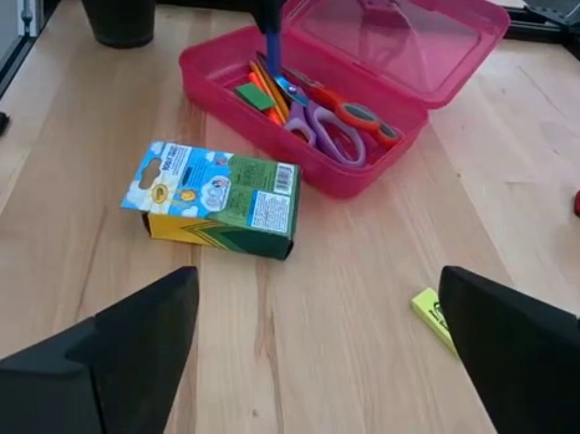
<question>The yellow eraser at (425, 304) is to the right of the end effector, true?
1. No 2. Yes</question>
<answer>2. Yes</answer>
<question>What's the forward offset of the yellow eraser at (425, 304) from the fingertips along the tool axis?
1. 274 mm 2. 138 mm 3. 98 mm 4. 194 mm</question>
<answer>2. 138 mm</answer>
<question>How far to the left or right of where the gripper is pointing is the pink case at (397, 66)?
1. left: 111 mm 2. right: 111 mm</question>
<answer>2. right: 111 mm</answer>
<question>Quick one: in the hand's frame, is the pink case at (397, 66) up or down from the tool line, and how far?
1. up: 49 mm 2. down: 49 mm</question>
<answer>1. up: 49 mm</answer>
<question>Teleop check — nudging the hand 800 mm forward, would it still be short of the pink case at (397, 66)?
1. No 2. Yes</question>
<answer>1. No</answer>
